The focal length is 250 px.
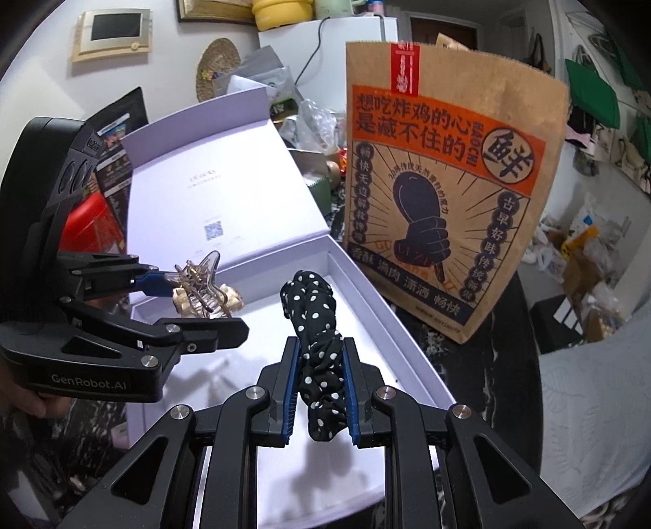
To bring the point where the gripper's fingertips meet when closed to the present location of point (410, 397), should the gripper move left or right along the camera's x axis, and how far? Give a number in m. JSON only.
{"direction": "right", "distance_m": 0.030}

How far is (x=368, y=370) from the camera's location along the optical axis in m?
0.096

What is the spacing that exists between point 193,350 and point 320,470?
129 mm

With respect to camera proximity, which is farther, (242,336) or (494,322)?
(494,322)

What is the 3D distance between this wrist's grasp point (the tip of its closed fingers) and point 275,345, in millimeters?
111

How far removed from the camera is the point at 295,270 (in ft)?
0.860

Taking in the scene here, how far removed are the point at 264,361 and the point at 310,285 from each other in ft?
0.375

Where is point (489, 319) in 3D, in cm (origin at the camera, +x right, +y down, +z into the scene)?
(18.2, 4.5, 22.4)

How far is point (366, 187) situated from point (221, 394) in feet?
0.720

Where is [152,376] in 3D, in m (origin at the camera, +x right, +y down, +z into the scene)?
(-0.061, 0.036, 0.071)

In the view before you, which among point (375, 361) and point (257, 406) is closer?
point (257, 406)

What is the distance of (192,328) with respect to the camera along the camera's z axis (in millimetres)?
111

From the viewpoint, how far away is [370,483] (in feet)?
0.441

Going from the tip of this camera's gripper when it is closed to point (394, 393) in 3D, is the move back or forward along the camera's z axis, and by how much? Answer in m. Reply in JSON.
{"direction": "back", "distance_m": 0.052}

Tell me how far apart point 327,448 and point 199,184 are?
30.1 cm

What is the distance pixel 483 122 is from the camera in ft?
0.327

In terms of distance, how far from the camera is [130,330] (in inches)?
3.29

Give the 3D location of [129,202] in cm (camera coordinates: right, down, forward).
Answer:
(-24.9, -9.8, 24.7)

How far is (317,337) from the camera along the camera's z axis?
0.370 ft

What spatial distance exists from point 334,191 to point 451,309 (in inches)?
11.33

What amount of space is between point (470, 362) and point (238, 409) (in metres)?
0.212

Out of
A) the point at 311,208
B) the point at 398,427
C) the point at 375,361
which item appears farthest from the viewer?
the point at 311,208

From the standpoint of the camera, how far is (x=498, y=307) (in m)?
0.233

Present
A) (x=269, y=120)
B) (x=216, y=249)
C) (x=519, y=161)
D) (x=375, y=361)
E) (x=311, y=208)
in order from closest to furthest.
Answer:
1. (x=519, y=161)
2. (x=375, y=361)
3. (x=216, y=249)
4. (x=311, y=208)
5. (x=269, y=120)

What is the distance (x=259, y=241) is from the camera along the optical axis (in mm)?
237

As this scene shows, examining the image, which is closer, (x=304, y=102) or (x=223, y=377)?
(x=223, y=377)

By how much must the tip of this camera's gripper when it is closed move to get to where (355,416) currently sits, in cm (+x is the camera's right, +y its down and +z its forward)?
(1.0, 0.7, -5.9)
